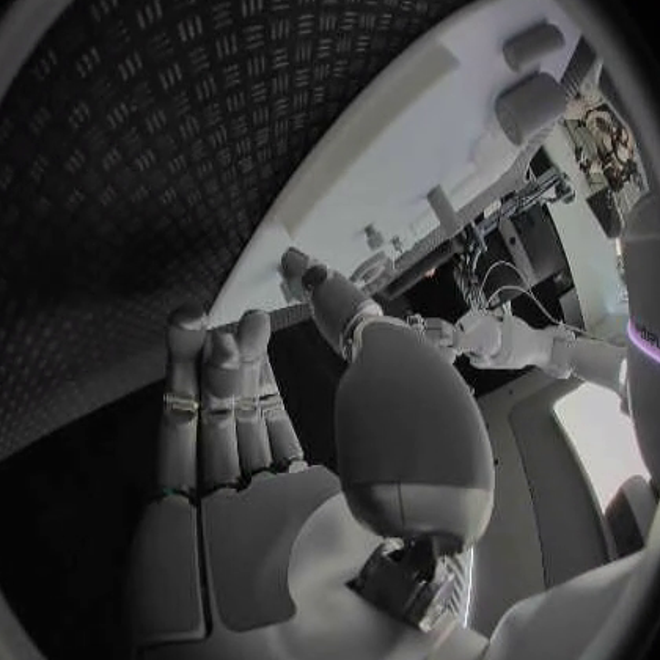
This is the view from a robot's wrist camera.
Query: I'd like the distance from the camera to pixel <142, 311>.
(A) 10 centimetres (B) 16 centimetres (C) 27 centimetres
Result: A
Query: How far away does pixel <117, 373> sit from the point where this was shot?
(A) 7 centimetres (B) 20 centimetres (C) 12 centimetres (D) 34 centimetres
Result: C
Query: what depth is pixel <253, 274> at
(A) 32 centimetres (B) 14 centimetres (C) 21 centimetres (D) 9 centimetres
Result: B
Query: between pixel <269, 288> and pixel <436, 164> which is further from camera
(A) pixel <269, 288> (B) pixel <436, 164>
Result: A
